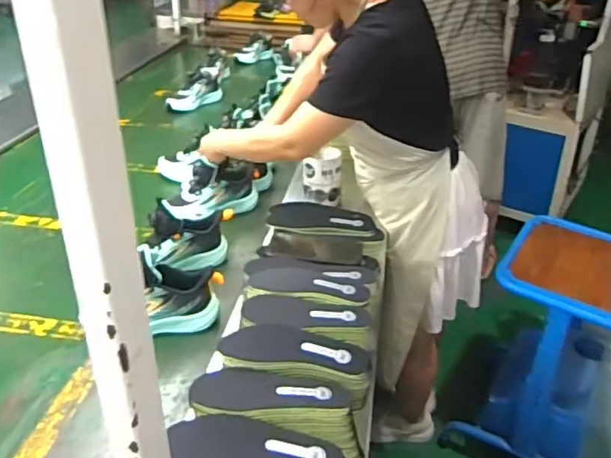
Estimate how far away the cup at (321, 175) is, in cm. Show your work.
Opposite edges: (329, 146), (329, 205)
True size ≈ 13.2 cm
Size in pixels = 205 - 146 = 59 px
Focal length ≈ 570 px
Distance = focal length · true size / size in pixels = 570 · 13.2 / 59 = 127.5 cm
